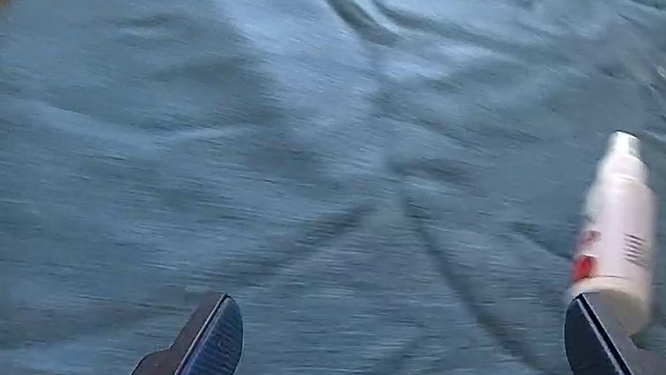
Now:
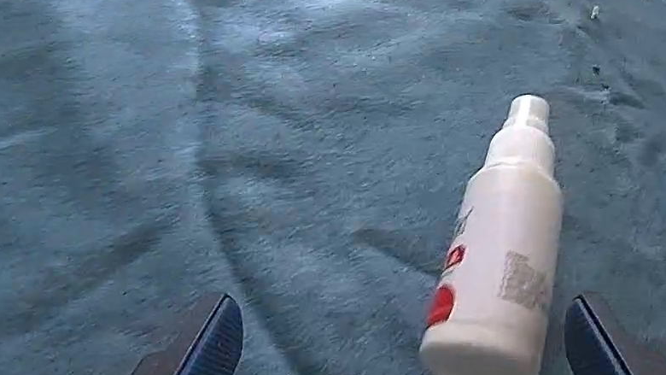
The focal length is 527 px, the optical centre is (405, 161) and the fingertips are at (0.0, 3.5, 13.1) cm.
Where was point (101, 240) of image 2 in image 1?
[317, 216]
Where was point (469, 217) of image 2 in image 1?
[597, 212]
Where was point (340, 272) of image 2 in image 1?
[500, 250]
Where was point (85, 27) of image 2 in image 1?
[268, 47]
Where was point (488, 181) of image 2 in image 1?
[605, 189]
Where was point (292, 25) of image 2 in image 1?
[442, 65]
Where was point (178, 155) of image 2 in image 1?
[372, 156]
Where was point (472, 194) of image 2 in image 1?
[592, 198]
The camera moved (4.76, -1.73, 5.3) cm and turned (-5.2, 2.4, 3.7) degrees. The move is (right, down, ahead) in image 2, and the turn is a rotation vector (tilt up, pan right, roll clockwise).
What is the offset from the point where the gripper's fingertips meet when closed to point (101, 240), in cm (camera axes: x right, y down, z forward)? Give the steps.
Match in image 1: (317, 216)
Lens distortion: too large to triangulate
Depth: about 13.1 cm
Right of the camera: about -8.7 cm
Down from the camera: about 2.3 cm
From the fingertips = (right, down, depth) - fingertips = (-8.7, 2.3, 13.1) - (0.0, 3.5, 13.1) = (-8.7, -1.2, 0.0) cm
If I closed now, would that point be between the fingertips? no
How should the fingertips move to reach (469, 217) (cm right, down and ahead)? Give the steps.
Match in image 1: (597, 212)
Lens distortion: too large to triangulate
Depth: about 13.7 cm
Right of the camera = (x - centre x) * depth / focal length = (469 - 405) * 13.7 / 527 = 1.7 cm
Down from the camera = (y - centre y) * depth / focal length = (217 - 161) * 13.7 / 527 = 1.5 cm
From the fingertips = (right, down, depth) - fingertips = (1.7, 1.5, 13.7) - (0.0, 3.5, 13.1) = (1.7, -2.0, 0.6) cm
If I closed now, would that point be between the fingertips? maybe
